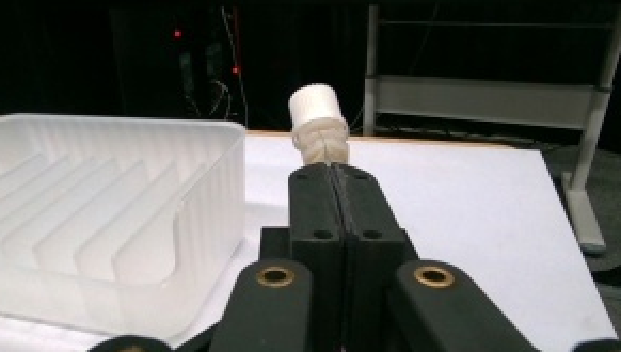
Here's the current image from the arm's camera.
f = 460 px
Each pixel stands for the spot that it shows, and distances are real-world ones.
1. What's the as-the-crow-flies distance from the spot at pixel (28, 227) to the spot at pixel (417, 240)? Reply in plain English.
0.27 meters
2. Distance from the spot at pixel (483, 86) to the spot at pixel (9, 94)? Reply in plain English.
Best guess: 1.54 meters.
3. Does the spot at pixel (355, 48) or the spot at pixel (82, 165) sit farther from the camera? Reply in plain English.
That would be the spot at pixel (355, 48).
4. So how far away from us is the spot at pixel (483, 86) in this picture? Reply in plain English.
It's roughly 1.68 meters from the lens.
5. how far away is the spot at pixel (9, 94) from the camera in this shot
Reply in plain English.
Around 1.32 meters.
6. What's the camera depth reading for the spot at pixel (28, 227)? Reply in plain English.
The depth is 0.28 meters.
